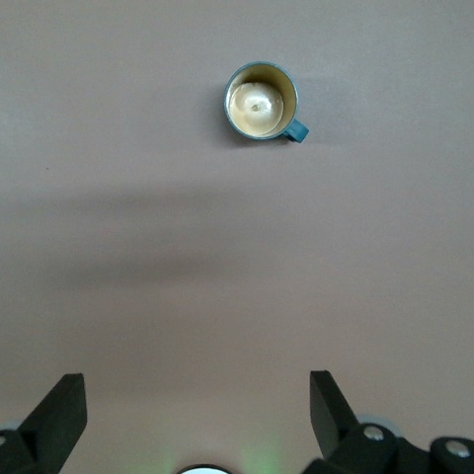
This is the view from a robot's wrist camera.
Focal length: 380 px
How far must the arm move sideways so the gripper is aligned with the cup?
Right 6.1 centimetres
How far must the jaws travel forward to reach the level of the cup?
36.4 centimetres
How much higher or lower than the tool line is the cup, as seen by the wrist camera?
Up 20.9 centimetres
